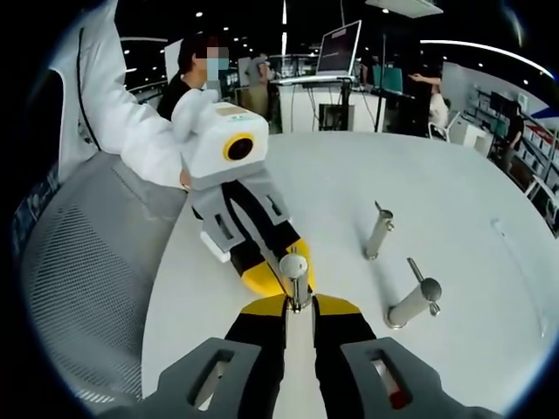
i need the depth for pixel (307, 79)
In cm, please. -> ~46.9 centimetres
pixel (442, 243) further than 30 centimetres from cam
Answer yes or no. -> no
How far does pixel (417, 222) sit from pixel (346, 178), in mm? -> ~143 millimetres
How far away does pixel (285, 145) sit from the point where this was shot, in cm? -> ~43.2 centimetres
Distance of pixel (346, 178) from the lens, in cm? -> ~31.1 centimetres
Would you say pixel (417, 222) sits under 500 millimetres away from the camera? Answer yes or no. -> yes
